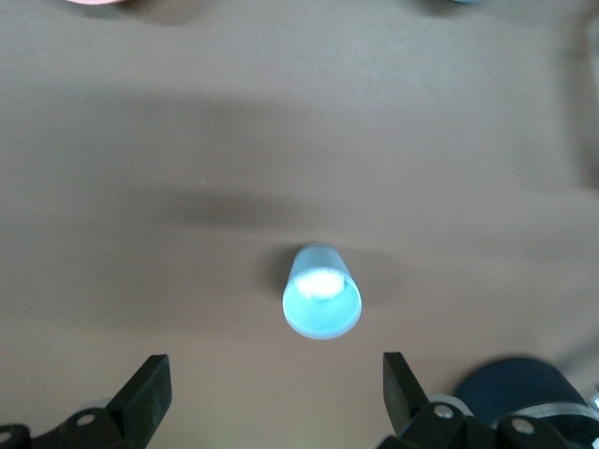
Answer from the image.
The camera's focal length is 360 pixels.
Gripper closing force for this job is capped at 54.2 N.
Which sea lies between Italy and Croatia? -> The Adriatic Sea
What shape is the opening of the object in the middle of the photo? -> Round
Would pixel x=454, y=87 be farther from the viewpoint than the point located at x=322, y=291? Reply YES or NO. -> NO.
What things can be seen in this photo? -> A light blue cup, black gripper parts, a dark rounded object at the lower right, and bits of other objects at the edges, all over a plain greyish-beige surface.
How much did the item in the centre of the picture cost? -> Can't tell from the photo
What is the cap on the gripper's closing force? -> 54.2 N
